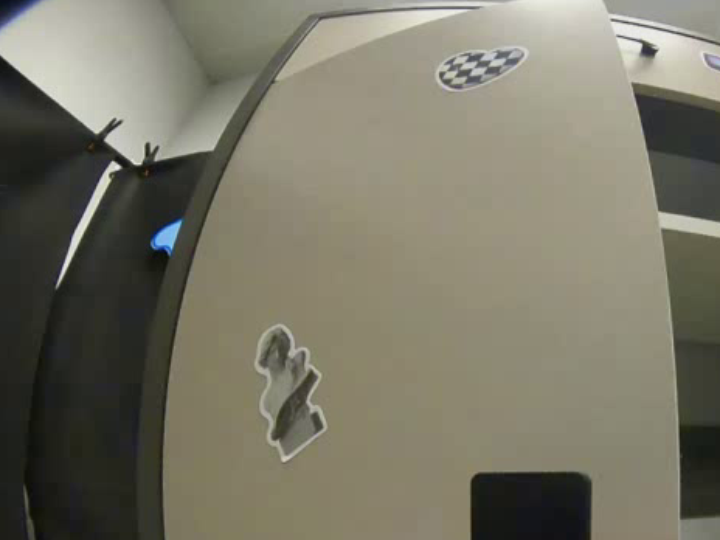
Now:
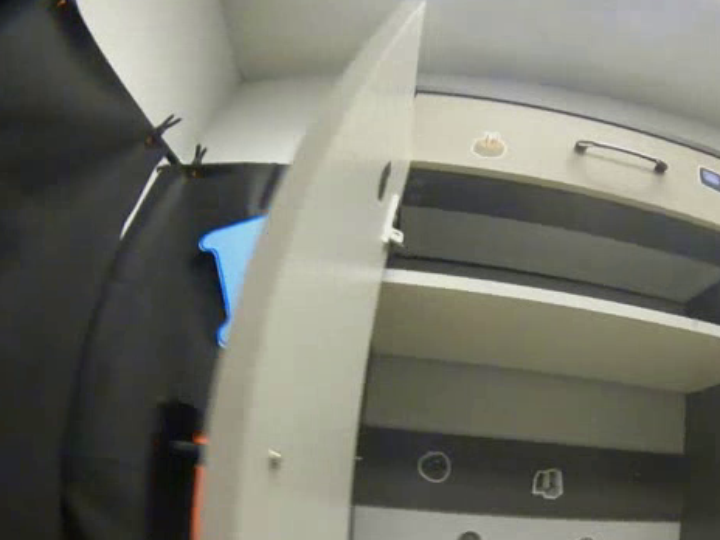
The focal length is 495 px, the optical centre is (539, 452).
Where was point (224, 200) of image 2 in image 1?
[176, 193]
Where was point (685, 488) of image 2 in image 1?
out of view
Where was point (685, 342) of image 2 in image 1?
out of view
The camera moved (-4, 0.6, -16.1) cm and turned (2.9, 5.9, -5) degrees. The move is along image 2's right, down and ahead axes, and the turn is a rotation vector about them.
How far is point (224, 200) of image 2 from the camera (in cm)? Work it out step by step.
Same point in image 1: (176, 193)
Lens distortion: too large to triangulate
Depth by eye ≈ 73.0 cm
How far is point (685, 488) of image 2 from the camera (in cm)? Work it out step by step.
Same point in image 1: out of view, so can't triangulate
Depth by eye ≈ 70.9 cm
